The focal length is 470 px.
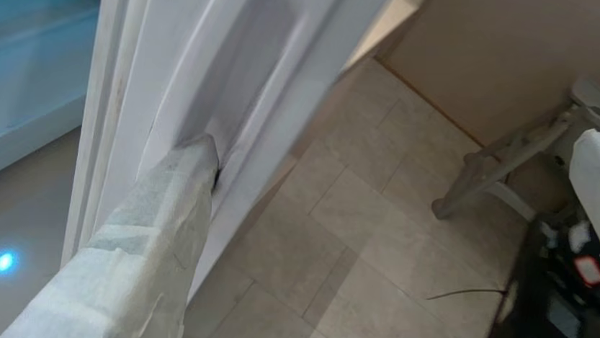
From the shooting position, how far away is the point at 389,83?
2129mm

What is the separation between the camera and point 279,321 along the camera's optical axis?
4.406ft

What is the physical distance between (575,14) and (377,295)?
4.058ft

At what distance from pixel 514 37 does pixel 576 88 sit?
37.6cm

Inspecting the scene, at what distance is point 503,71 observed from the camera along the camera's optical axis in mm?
1848

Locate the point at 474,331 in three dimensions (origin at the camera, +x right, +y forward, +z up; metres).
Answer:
(0.647, 1.670, -0.604)

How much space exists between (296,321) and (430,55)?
1260 millimetres

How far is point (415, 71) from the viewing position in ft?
6.768

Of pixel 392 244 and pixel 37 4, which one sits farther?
pixel 392 244

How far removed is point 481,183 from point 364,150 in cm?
46.8

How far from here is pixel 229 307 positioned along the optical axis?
1299mm

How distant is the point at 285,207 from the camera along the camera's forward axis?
1536 mm

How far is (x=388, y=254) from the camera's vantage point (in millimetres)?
1649

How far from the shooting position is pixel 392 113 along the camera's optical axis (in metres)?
2.037

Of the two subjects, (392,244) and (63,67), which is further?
(392,244)

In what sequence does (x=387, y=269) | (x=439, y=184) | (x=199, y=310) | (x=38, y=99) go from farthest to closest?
1. (x=439, y=184)
2. (x=387, y=269)
3. (x=199, y=310)
4. (x=38, y=99)

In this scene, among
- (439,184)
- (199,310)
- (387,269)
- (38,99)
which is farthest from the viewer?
(439,184)

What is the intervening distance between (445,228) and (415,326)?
1.539ft

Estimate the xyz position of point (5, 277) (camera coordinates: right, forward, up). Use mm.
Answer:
(-189, 326, -70)

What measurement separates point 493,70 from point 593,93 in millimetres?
451

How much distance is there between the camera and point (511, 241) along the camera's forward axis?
79.60 inches

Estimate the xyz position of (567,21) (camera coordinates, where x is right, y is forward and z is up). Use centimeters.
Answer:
(98.6, 162.7, 54.5)

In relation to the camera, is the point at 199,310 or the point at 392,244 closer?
the point at 199,310
